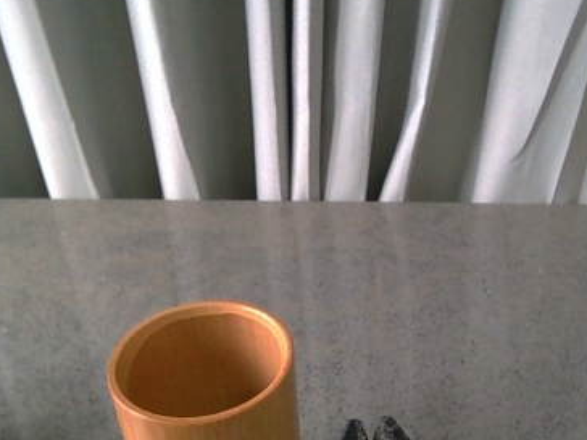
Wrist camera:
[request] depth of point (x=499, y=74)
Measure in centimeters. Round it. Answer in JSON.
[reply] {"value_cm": 61}
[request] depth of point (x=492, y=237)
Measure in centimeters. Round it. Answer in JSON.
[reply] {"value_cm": 61}
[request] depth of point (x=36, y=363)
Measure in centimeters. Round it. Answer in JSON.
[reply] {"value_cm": 47}
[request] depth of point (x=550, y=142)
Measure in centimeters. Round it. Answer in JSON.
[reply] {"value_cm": 62}
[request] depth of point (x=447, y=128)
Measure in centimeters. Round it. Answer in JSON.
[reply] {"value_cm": 66}
